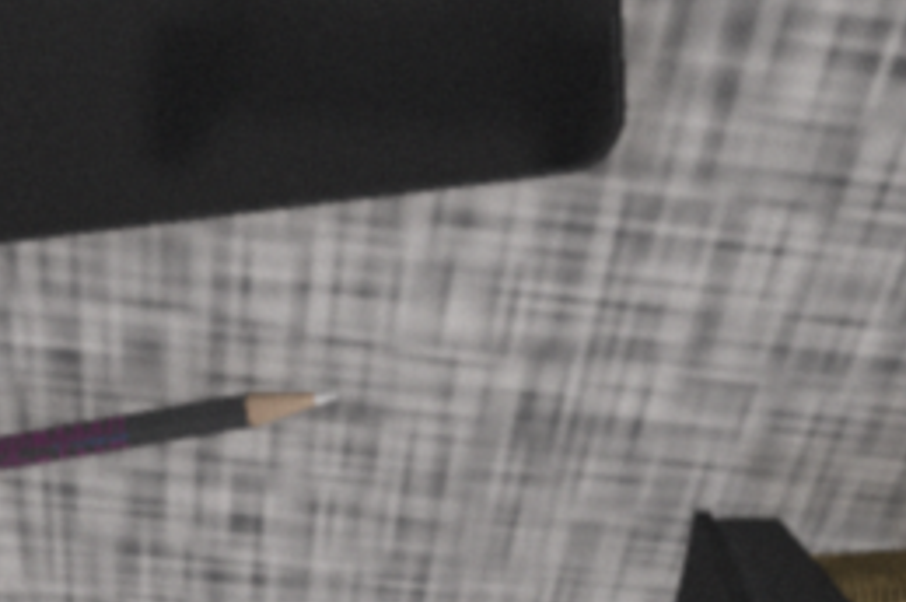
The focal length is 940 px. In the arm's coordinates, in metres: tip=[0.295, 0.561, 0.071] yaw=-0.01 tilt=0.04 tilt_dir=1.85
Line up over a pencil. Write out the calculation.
Pencil: pixel (33, 446)
Spot straight below the gripper: (349, 251)
Offset right in the image ≈ -0.057 m
Offset up in the image ≈ -0.039 m
Image right, in the arm's axes = (cos(yaw), sin(yaw)) = (cos(-0.01), sin(-0.01)) = (1.000, -0.010)
Image up, in the arm's axes = (-sin(yaw), cos(yaw)) = (0.010, 1.000)
Move = offset right × image right + offset up × image up = -0.057 × (1.000, -0.010) + (-0.039) × (0.010, 1.000) = (-0.057, -0.038) m
Goal = tip + move = (0.295, 0.561) + (-0.057, -0.038) = (0.238, 0.523) m
Distance to move = √((-0.057)² + (-0.038)²) = 0.069 m
Lined up to begin with (within 0.02 m)? 0.069 ≥ 0.02, so no
